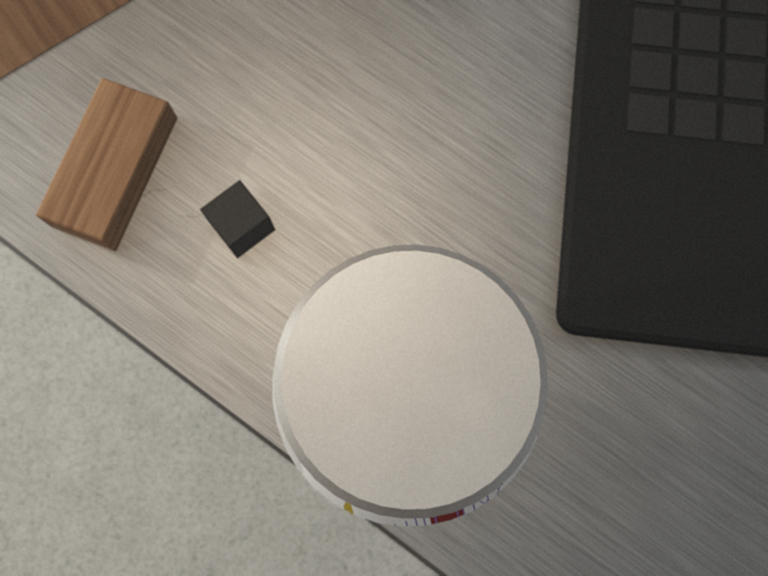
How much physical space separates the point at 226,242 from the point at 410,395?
16.4 centimetres

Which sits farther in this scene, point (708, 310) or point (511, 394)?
point (708, 310)

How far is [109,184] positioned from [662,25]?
231 millimetres

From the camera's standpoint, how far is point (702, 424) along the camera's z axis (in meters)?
0.34

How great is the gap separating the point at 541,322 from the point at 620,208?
0.05m

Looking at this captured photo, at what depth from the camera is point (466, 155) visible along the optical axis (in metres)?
0.36

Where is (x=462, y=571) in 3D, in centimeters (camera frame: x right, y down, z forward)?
(2.9, 10.6, 32.8)

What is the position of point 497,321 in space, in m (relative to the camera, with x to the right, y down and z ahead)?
(0.025, 0.007, 0.193)

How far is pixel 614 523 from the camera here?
1.087 feet

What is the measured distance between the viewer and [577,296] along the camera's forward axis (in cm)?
33.7

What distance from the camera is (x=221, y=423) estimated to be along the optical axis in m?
1.06

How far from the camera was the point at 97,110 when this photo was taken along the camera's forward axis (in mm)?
347

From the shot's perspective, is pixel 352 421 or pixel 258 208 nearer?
pixel 352 421

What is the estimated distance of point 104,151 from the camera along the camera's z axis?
0.34m

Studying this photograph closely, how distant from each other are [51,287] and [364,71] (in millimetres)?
838

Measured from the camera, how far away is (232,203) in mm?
337

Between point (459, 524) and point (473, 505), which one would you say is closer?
point (473, 505)

